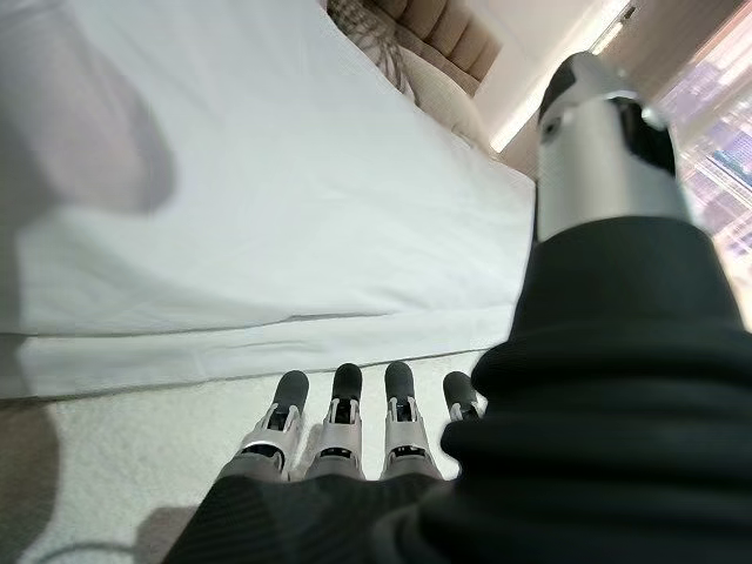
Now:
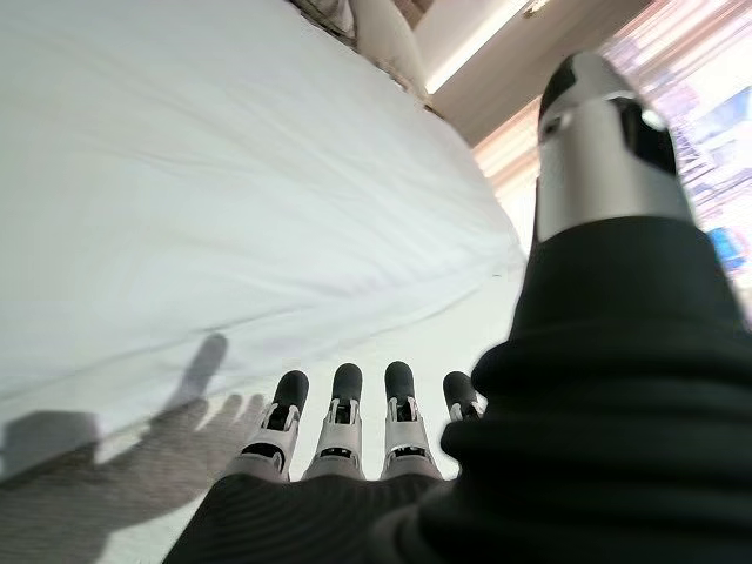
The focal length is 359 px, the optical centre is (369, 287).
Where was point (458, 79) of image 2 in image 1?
[524, 134]
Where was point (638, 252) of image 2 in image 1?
on the gripper
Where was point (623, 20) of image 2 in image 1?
[695, 46]
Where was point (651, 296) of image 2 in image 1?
on the gripper
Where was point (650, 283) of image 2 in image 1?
on the gripper
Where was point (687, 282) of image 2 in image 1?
on the gripper
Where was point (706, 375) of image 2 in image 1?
on the gripper
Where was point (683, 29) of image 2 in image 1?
out of view
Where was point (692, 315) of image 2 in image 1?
on the gripper
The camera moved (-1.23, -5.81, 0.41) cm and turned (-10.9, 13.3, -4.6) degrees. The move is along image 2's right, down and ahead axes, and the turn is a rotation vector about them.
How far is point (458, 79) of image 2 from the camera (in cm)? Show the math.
In image 1: (524, 134)
Lens distortion: small
Corrected for the turn = (524, 134) rotated by (10.9, -13.3, 4.6) degrees = (457, 72)
Parallax in y = 72 - 79 = -7 px, too small to triangulate
Depth ≈ 264.2 cm
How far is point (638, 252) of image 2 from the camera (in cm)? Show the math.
In image 1: it moves with the camera, so can't triangulate
Depth ≈ 5.4 cm
